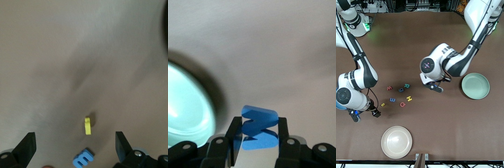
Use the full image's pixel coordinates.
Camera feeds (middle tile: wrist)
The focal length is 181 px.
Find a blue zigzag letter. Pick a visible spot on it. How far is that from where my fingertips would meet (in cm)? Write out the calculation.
Where the fingertips would meet: at (259, 132), depth ≈ 16.4 cm
Blue zigzag letter: at (258, 114), depth ≈ 14.1 cm
Ahead = object depth - fingertip depth = 14.1 - 16.4 = -2.3 cm
Right of the fingertips ≈ 0.1 cm
Down from the fingertips ≈ -2.3 cm
Total distance = √(ahead² + right² + down²) = √((-2.3)² + 0.1² + (-2.3)²) = 3.3 cm
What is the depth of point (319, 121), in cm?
28.1
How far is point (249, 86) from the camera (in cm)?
28.0
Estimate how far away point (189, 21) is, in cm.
25.1
